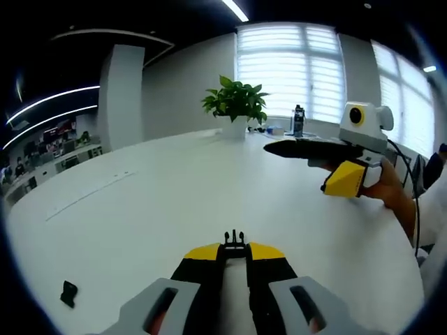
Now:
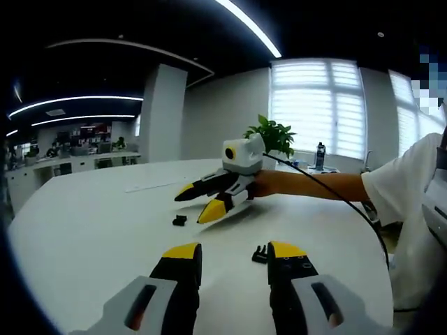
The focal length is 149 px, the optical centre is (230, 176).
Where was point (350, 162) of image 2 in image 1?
[328, 127]
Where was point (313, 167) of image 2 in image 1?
[291, 133]
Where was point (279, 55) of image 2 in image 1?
[246, 19]
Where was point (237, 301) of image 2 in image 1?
out of view
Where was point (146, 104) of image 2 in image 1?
[103, 90]
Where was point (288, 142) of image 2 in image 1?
[258, 104]
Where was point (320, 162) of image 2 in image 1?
[299, 127]
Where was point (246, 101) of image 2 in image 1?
[209, 69]
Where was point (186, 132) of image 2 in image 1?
[148, 112]
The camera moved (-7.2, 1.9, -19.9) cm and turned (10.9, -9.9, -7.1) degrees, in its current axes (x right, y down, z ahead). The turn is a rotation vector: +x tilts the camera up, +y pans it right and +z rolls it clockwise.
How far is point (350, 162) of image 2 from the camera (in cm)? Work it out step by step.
In image 1: (328, 127)
Lens distortion: too large to triangulate
Depth: about 173.3 cm
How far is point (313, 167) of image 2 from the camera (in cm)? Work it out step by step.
In image 1: (291, 133)
Lens distortion: too large to triangulate
Depth: about 121.0 cm
